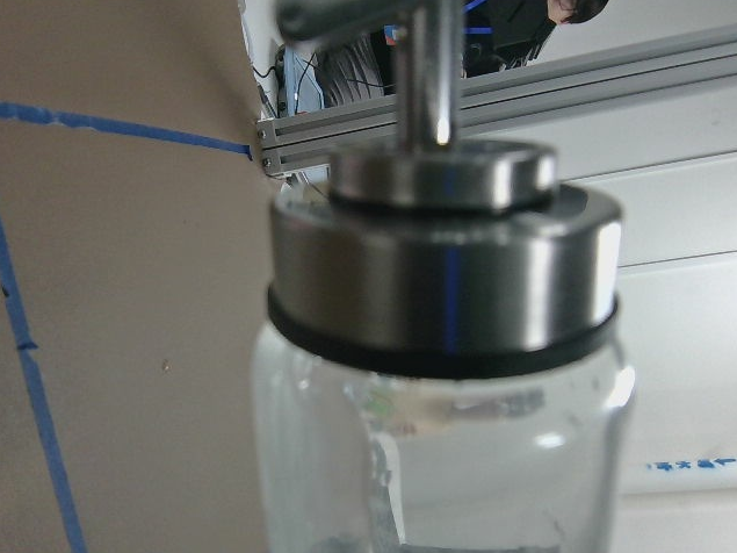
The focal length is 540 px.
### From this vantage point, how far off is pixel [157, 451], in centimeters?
Its depth is about 38.3 centimeters.

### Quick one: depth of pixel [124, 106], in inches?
That's 15.8 inches.

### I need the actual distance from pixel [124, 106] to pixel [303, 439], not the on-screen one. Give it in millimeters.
284 millimeters or so.

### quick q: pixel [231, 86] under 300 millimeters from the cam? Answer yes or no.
no

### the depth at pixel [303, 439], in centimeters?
Roughly 29.3 centimeters.

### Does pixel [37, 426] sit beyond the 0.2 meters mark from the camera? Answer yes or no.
yes

